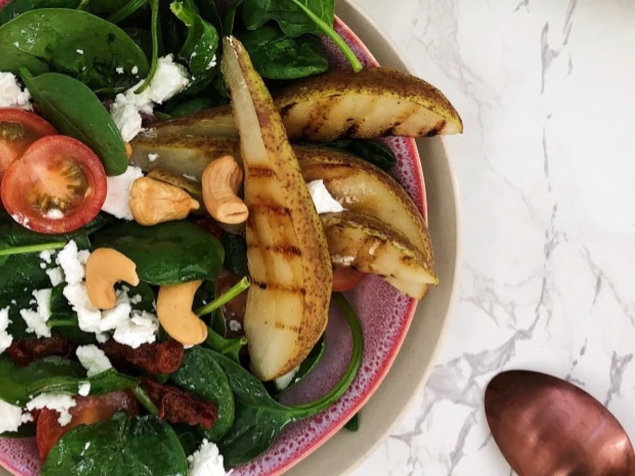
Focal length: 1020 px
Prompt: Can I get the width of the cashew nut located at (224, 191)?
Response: 1.1 cm

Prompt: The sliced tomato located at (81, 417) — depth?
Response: 32.5 cm

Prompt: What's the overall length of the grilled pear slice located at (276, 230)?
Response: 10.0 cm

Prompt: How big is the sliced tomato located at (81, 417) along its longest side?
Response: 3.3 cm

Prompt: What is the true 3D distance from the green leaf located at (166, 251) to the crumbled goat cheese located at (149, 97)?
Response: 5.1 cm

